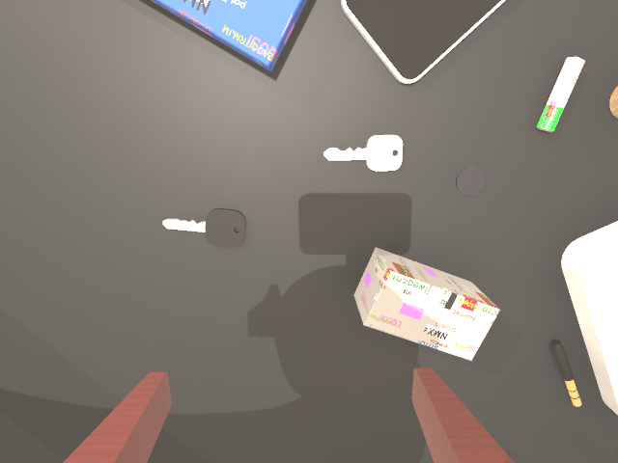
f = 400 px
Question: Estimate depth: the box at (424,305). [mm] Reply in plain English.
Answer: The camera is 246 mm from the box at (424,305).

Question: distance from the key at (215,227) to the box at (424,305), in mm? Reply in plain English.
Answer: Estimated: 145 mm.

Question: Work out whether the plug at (565,369) or the battery at (560,94) is the more distant one. Reply in plain English.
Answer: That's the plug.

